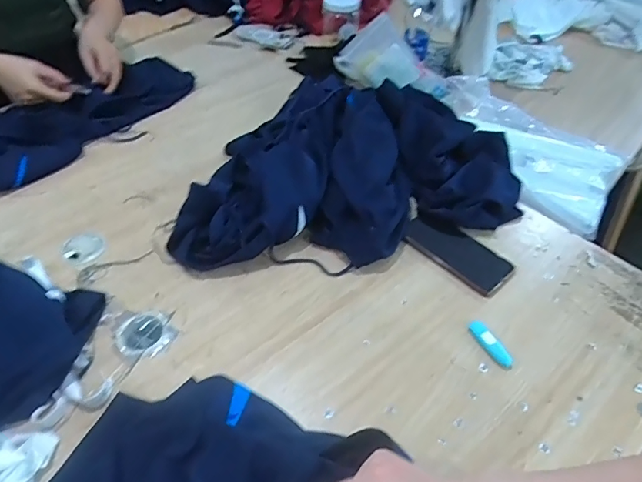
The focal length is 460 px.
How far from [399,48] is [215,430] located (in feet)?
2.356

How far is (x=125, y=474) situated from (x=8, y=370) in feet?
0.598

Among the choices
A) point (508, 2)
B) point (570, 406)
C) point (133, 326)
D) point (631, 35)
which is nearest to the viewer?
point (570, 406)

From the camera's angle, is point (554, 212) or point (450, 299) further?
point (554, 212)

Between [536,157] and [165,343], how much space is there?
2.258 feet

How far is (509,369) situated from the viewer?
0.568 m

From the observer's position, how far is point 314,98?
79.8cm

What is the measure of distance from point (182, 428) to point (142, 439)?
42 millimetres

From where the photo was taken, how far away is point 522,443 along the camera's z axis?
511mm

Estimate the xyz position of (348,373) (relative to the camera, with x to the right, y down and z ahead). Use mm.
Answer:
(33, 162, 569)

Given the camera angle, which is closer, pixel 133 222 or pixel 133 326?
pixel 133 326

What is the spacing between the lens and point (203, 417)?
0.492m

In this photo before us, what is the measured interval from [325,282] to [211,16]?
0.983m

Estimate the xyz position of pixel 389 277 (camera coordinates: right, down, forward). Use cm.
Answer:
(9.9, 5.3, 67.6)

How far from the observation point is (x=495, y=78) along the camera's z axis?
1097 mm

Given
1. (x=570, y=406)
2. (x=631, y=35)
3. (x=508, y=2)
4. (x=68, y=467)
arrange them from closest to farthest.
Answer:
(x=68, y=467) → (x=570, y=406) → (x=508, y=2) → (x=631, y=35)

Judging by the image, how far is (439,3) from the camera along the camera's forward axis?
0.978 metres

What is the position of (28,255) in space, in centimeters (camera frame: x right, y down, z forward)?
(-42.6, 2.1, 67.6)

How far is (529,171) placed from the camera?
31.70 inches

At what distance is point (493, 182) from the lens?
72.8 cm

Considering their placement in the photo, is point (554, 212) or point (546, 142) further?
point (546, 142)

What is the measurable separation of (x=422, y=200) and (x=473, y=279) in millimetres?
153

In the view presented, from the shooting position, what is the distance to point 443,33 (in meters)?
1.131
